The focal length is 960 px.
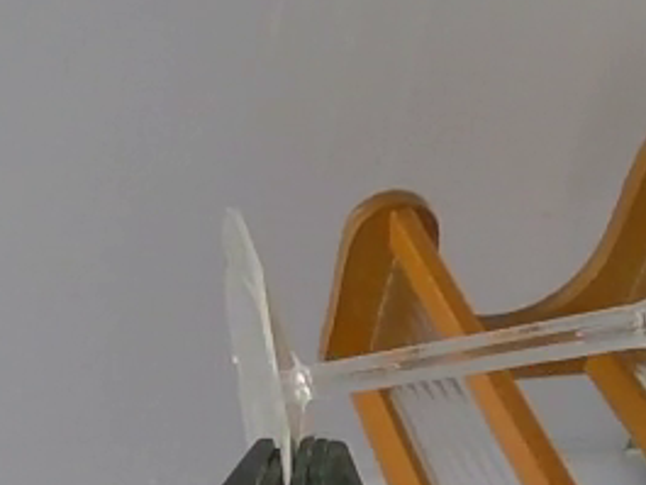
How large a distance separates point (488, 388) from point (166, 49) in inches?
9.88

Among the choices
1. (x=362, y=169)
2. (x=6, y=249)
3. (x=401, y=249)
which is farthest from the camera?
(x=362, y=169)

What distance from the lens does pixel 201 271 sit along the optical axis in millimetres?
554

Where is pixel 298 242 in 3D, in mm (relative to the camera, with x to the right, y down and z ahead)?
(-14, 1, 562)

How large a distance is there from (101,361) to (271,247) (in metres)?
0.12

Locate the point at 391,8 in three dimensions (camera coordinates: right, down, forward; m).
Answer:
(0.035, -0.118, 0.502)

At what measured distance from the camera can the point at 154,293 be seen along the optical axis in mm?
553

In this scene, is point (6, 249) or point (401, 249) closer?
point (401, 249)

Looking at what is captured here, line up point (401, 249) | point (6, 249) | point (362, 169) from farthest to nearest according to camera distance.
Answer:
1. point (362, 169)
2. point (6, 249)
3. point (401, 249)

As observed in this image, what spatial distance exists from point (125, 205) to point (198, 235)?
4.5 cm

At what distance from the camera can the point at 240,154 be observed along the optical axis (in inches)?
20.55

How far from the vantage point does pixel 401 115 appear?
53.7 cm

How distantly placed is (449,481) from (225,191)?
0.722 feet

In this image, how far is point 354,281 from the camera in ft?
1.40

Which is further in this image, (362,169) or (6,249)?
(362,169)

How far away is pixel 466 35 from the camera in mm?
523

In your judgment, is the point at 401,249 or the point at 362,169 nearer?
the point at 401,249

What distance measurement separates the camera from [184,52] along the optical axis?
1.590 feet

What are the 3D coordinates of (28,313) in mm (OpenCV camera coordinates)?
(-165, 40, 536)

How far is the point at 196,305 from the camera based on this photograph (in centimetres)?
56.5

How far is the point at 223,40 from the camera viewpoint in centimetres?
48.7

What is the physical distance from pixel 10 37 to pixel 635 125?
0.36 m

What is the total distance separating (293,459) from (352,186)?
42.5cm
